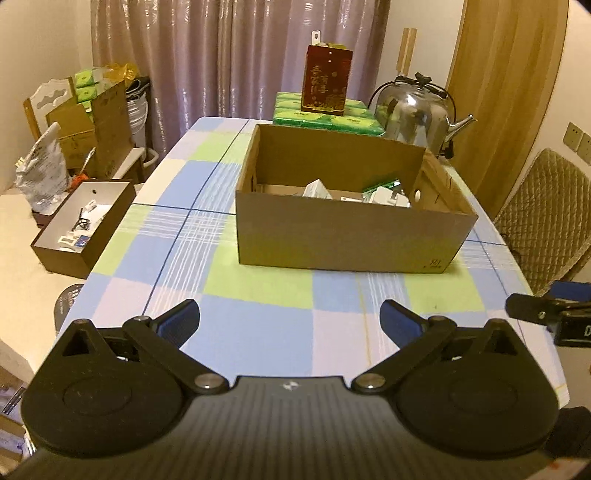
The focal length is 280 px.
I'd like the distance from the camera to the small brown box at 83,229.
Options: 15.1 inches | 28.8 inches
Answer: 28.8 inches
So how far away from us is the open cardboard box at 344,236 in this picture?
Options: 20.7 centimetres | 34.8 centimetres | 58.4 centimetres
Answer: 34.8 centimetres
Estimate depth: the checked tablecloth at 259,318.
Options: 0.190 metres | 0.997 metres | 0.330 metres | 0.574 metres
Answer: 0.330 metres
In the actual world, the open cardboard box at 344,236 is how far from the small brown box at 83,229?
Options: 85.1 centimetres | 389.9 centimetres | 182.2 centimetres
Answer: 85.1 centimetres
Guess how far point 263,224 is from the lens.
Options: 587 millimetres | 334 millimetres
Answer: 334 millimetres
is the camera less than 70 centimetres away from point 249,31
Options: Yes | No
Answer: No
